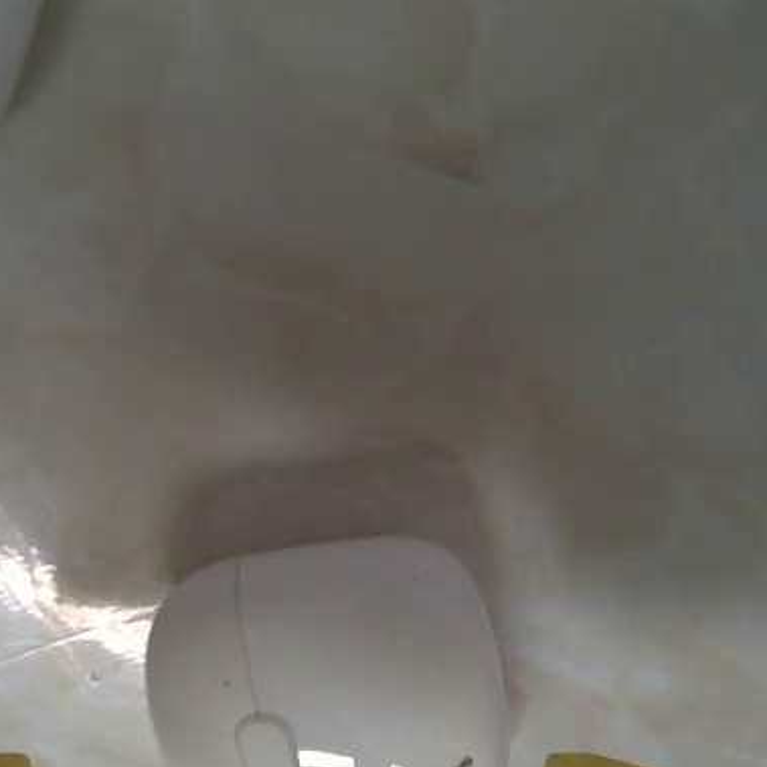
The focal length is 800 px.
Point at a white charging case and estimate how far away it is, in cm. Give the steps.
Position in the image: (326, 680)
Endpoints: (158, 734), (501, 674)
Size in the image = √((501 - 158)² + (734 - 674)²) = 348 px
Real size ≈ 4.3 cm
Depth = focal length · real size / size in the image = 800 · 4.3 / 348 = 9.9 cm
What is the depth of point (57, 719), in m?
0.123
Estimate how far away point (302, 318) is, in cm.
10.0
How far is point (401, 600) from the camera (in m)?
0.091
